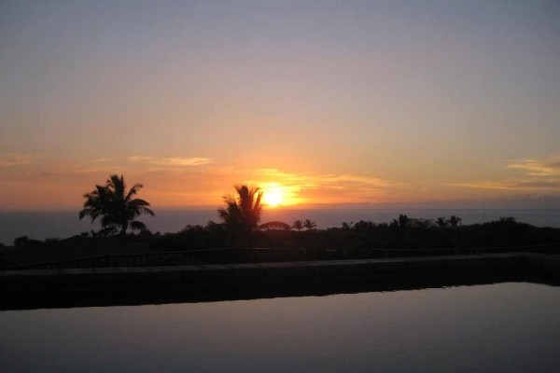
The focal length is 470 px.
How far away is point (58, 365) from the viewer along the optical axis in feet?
16.6

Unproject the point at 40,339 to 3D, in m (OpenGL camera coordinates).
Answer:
(-3.01, -1.93, -5.95)

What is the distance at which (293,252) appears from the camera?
1349cm

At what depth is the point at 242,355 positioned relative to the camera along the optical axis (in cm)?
545

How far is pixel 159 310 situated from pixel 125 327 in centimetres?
100

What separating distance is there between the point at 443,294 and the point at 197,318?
15.9 feet

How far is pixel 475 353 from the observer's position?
5543mm

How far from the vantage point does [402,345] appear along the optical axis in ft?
19.2

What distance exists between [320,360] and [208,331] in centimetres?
181

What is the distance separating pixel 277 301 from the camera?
8.24 meters

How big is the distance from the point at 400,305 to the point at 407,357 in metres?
2.79

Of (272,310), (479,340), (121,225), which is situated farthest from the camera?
(121,225)

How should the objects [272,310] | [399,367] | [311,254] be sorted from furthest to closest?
[311,254] → [272,310] → [399,367]

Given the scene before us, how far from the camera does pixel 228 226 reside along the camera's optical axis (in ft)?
72.9

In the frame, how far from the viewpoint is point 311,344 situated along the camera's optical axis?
5836 millimetres

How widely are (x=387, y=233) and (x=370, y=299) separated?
1455 cm

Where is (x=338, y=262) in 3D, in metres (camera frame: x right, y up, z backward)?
(1.29, -1.68, -10.43)

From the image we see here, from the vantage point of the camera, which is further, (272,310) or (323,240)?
(323,240)

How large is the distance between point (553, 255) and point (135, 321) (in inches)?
399

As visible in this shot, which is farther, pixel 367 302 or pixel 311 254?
pixel 311 254

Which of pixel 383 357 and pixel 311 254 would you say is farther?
pixel 311 254

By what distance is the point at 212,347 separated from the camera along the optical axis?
575 centimetres

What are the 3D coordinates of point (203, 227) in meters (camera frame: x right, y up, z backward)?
(-4.18, -2.20, -25.66)
